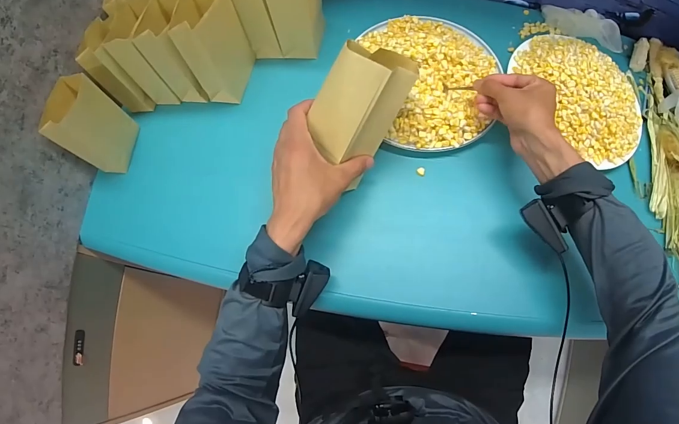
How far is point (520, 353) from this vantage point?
643 millimetres

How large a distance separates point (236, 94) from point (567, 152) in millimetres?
482

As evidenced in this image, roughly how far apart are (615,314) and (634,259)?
0.066 meters

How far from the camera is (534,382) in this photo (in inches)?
40.23

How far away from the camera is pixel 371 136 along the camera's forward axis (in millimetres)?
437

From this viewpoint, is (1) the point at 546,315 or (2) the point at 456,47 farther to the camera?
(2) the point at 456,47

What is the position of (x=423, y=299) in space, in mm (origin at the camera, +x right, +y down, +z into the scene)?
(106, 112, 452)

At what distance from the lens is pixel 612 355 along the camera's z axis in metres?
0.296

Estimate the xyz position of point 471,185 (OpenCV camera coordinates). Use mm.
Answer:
(182, -36, 485)

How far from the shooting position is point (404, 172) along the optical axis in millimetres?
499

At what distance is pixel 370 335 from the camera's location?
27.83 inches

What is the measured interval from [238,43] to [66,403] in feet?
2.357

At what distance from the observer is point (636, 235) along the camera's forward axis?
0.967 feet

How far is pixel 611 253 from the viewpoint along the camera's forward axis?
311 mm

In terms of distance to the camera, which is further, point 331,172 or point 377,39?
point 377,39

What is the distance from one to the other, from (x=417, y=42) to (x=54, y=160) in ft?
1.968

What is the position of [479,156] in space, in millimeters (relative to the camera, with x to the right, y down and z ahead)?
(197, -78, 492)

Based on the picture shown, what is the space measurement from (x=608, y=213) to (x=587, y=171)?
52 millimetres

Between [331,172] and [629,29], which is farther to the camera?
[629,29]

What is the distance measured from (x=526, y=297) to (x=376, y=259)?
206 millimetres

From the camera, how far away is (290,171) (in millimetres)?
395
